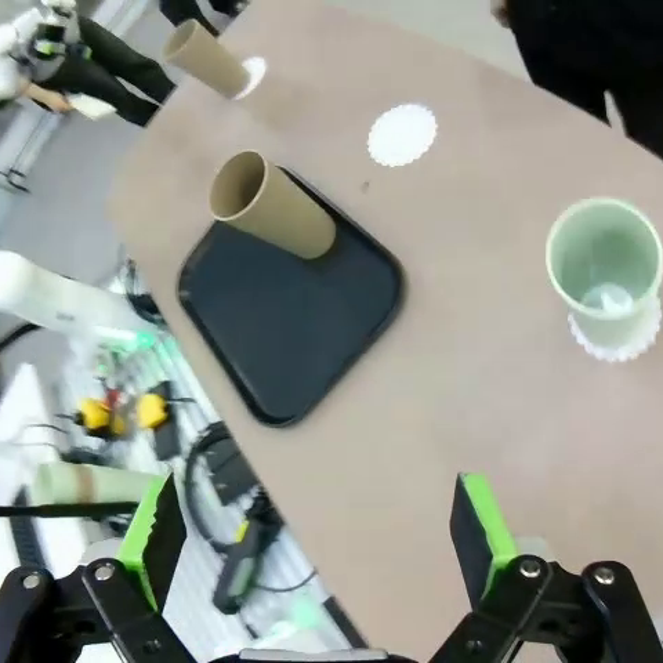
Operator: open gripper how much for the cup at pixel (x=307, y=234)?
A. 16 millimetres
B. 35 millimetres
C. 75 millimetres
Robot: C
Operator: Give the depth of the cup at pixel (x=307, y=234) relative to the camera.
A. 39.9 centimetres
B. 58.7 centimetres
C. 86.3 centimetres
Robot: B
